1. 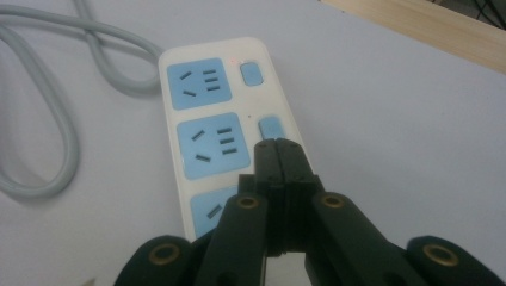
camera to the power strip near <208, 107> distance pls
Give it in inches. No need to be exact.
6 inches.

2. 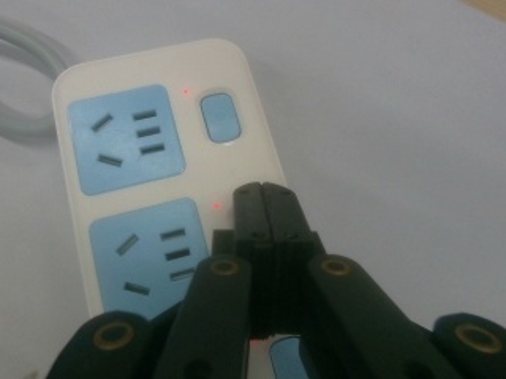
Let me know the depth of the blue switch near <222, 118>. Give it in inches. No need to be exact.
5 inches.

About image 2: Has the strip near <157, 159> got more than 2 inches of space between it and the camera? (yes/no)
Yes.

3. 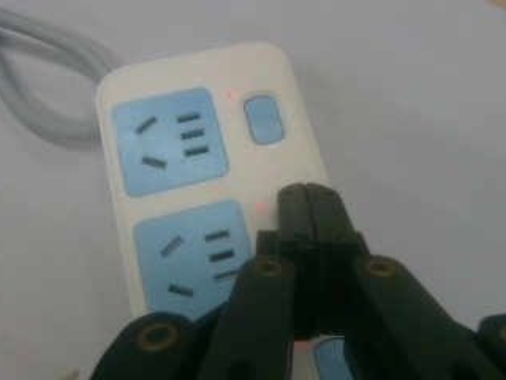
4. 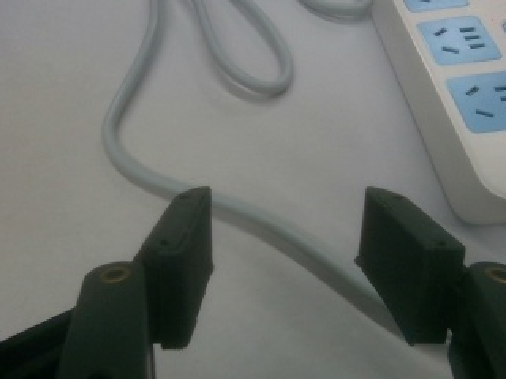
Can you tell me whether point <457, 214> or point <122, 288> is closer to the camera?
Point <122, 288>.

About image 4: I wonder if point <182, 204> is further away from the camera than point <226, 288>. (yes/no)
No.

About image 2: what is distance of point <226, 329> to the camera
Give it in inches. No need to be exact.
2 inches.

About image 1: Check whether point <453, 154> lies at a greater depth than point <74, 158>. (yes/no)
Yes.

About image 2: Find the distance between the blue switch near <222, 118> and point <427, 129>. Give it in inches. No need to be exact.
4 inches.

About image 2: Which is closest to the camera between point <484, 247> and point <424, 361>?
Point <424, 361>.

